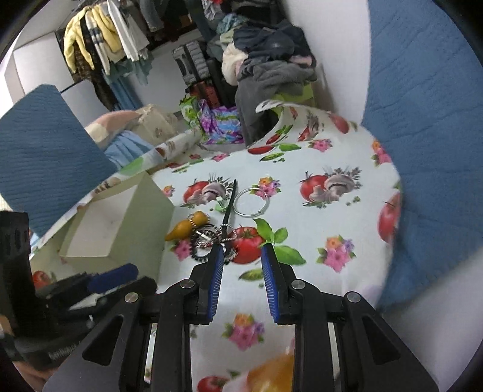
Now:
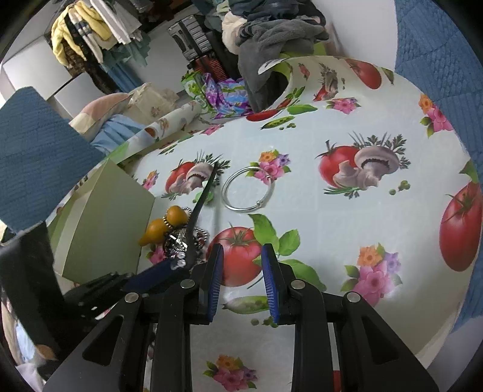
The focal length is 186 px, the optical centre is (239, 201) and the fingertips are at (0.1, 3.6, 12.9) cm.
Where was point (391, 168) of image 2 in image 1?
[348, 189]
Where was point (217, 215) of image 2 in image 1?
[230, 219]
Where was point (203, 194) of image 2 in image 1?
[217, 205]
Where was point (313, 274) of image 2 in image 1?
[297, 253]
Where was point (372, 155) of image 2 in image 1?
[336, 181]
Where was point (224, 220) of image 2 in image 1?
[235, 222]
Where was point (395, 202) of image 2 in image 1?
[350, 210]
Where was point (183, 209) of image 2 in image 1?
[205, 214]
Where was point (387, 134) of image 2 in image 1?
[348, 166]
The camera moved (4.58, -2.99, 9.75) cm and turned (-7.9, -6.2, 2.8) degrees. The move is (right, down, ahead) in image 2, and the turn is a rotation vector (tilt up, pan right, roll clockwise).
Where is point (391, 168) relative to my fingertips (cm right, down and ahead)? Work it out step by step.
Match in image 1: (348, 189)
Lens distortion: too large to triangulate
Estimated depth ~ 14.9 cm
Right of the camera ~ 16.4 cm
Down from the camera ~ -3.6 cm
Offset = (right, down, depth) - fingertips = (16.4, -3.6, 14.9) - (0.1, 3.6, 12.9) = (16.3, -7.2, 2.0) cm
Is that point where the fingertips would close? no
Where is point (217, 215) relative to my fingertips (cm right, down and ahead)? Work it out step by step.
Match in image 1: (230, 219)
Lens distortion: small
Corrected for the turn = (230, 219) rotated by (7.9, 6.2, -2.8) degrees = (250, 193)
Parallax in x = 250 - 217 = 33 px
Pixels from centre = 250 - 239 = 11 px
Depth = (focal length * move right - pixels from centre * move ahead) / parallax = (186 * 4.58 - 11 * 9.75) / 33 = (851.88 - 107.25) / 33 = 744.63 / 33 = 22.6 cm
Right of the camera = (x - centre x) * depth / focal length = (217 - 239) * 22.6 / 186 = -2.7 cm
Down from the camera = (y - centre y) * depth / focal length = (215 - 201) * 22.6 / 186 = 1.7 cm
Offset = (right, down, depth) - fingertips = (-2.7, 1.7, 22.6) - (0.1, 3.6, 12.9) = (-2.8, -1.9, 9.7) cm
Is that point where the fingertips would close? no
